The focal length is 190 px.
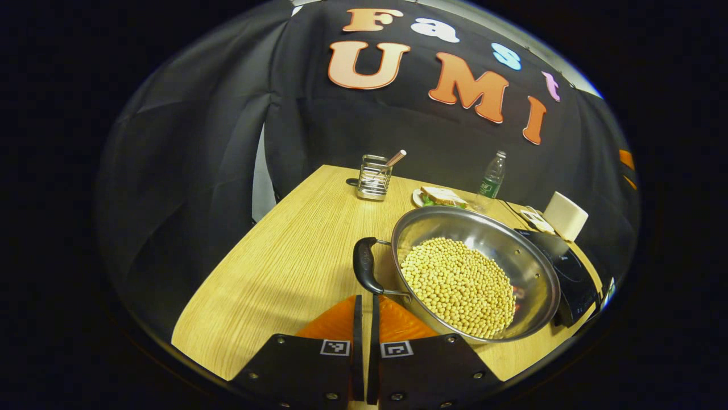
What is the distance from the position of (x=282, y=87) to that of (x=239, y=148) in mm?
339

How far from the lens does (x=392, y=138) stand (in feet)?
2.205

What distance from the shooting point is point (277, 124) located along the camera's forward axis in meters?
0.594

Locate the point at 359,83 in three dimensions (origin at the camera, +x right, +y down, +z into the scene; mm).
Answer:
(-20, -551, 543)

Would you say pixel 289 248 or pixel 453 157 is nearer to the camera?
pixel 289 248

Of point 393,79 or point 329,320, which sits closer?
point 329,320

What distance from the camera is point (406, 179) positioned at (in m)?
0.676

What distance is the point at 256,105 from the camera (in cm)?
48.5

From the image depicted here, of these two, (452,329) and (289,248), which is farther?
(289,248)

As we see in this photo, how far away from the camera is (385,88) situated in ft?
1.796

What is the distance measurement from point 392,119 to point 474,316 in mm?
724

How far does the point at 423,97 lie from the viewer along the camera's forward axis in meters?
0.550

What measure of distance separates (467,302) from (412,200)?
0.361 metres

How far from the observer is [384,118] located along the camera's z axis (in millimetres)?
627

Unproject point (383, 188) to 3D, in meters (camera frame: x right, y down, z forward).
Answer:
(0.046, -0.058, 0.434)

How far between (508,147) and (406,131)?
502 mm

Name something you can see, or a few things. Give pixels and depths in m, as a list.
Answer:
- bench (284, 256): 0.216 m
- pot (475, 270): 0.234 m

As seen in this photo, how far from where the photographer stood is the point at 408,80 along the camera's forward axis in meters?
0.512
